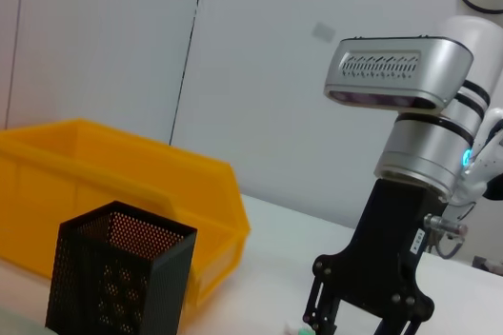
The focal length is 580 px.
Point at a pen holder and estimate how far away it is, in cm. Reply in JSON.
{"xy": [120, 291], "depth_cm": 36.8}
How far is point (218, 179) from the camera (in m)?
0.567
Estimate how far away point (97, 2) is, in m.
0.637
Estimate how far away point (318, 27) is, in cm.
83.4
